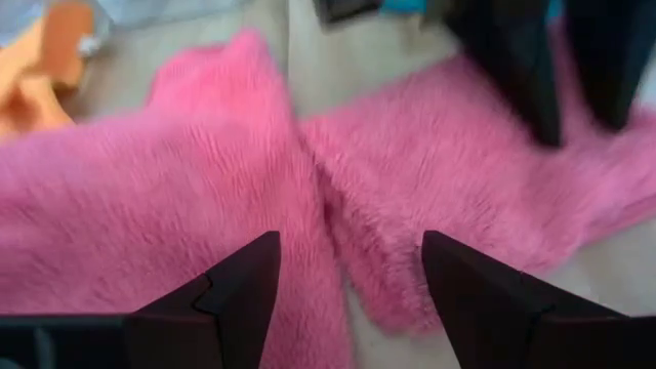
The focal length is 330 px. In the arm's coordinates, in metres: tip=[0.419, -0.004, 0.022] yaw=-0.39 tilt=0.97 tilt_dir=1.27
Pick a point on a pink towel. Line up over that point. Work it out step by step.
Pink towel: at (349, 238)
Spot straight below the gripper: (359, 254)
Gap right in the image ≈ -0.004 m
Gap up in the image ≈ 0.007 m
Image right, in the arm's axes = (cos(yaw), sin(yaw)) = (cos(-0.39), sin(-0.39)) = (0.925, -0.380)
Image up, in the arm's axes = (-sin(yaw), cos(yaw)) = (0.380, 0.925)
Move = gap right · image right + gap up · image up = -0.004 · (0.925, -0.380) + 0.007 · (0.380, 0.925) = (-0.001, 0.008) m
Goal = tip + move = (0.419, -0.004) + (-0.001, 0.008) = (0.418, 0.004) m
Length of the move = √((-0.001)² + 0.008²) = 0.008 m
Lined up already (within 0.02 m)? 0.008 < 0.02, so yes
